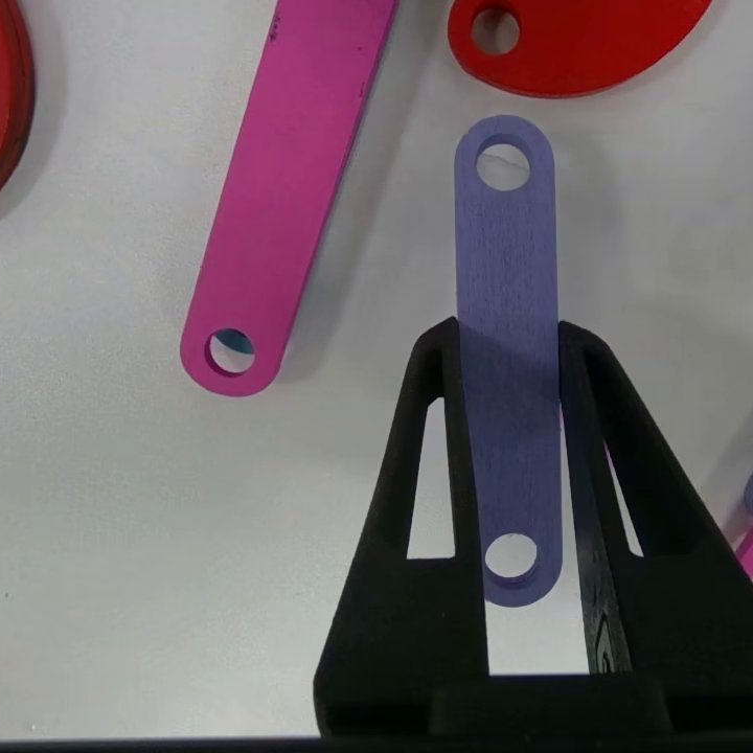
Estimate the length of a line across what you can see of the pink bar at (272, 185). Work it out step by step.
True span ≈ 2.0 cm
Edge pixels: (228, 171), (332, 204)
Apparent span = √((332 - 228)² + (204 - 171)²) = 109 px
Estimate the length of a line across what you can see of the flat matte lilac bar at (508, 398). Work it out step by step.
True span ≈ 9.0 cm
Edge pixels: (504, 116), (512, 605)
Apparent span = √((512 - 504)² + (605 - 116)²) = 489 px
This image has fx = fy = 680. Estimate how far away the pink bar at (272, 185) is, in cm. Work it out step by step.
Distance = focal length · true span / apparent span = 680 · 2.0 / 109 = 12.5 cm
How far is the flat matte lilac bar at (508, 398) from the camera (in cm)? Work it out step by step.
Distance = focal length · true span / apparent span = 680 · 9.0 / 489 = 12.5 cm
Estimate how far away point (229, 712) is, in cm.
16.4
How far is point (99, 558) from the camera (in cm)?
15.2
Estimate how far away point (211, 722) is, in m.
0.16
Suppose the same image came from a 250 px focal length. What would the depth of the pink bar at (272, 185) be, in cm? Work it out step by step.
Distance = focal length · true span / apparent span = 250 · 2.0 / 109 = 4.6 cm
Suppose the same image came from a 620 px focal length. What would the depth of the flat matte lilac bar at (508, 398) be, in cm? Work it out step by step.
Distance = focal length · true span / apparent span = 620 · 9.0 / 489 = 11.4 cm
